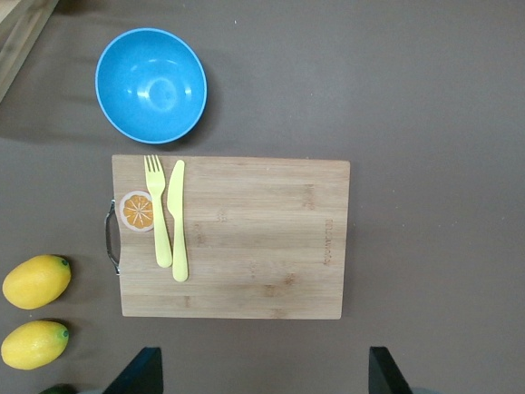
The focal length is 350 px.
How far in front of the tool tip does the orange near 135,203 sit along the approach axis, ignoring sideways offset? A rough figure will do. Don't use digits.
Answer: Thirty-three centimetres
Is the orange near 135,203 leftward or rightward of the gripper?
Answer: Left
